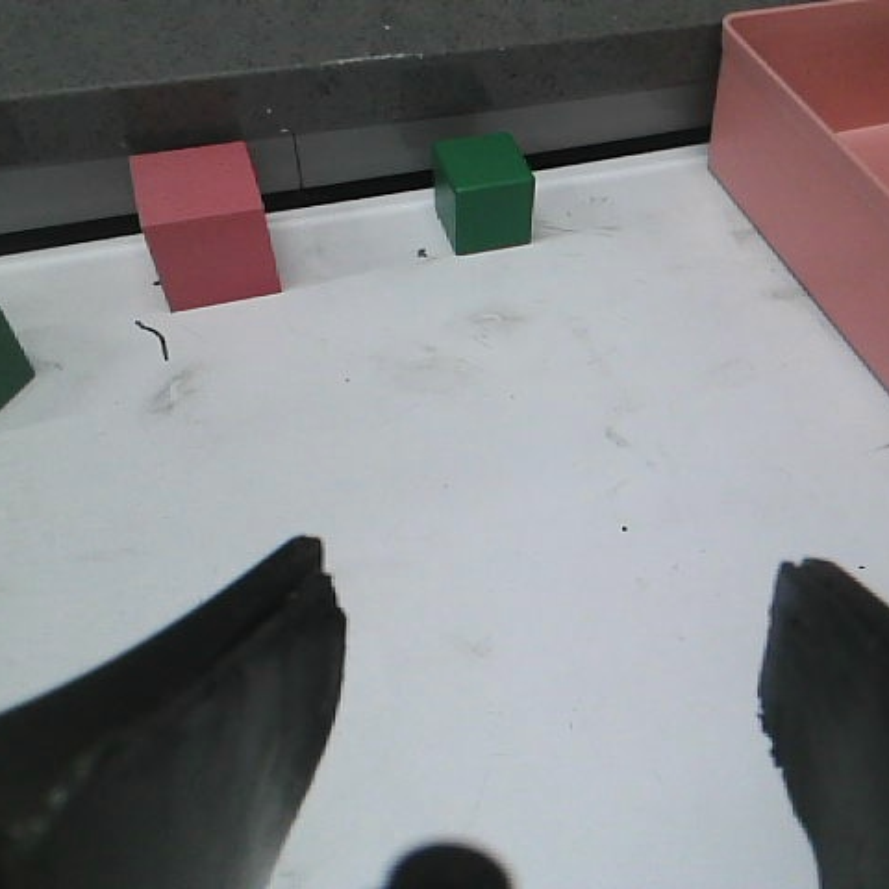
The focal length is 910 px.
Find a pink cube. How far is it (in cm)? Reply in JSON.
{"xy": [199, 204], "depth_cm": 46.3}
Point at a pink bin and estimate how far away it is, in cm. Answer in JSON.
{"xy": [858, 106], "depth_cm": 64.7}
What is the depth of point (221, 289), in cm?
49.7
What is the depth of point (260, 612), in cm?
9.1
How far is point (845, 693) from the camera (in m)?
0.095
